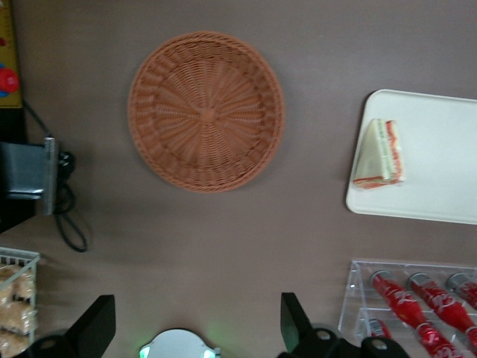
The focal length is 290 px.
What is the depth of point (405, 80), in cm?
58.0
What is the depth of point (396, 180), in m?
0.544
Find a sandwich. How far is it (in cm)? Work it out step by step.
Location: (380, 153)
Edges: (369, 122), (380, 186)
Apparent span = √((380 − 369)² + (186 − 122)²) = 65 px
Real span ≈ 13.7 cm
Distance from the camera = focal length × real span ÷ apparent span = 290 × 13.7 ÷ 65 = 61.1 cm
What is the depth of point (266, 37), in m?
0.557
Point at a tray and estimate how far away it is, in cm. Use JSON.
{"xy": [440, 148], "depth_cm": 61.3}
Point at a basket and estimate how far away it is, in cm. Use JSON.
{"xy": [206, 112], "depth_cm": 58.3}
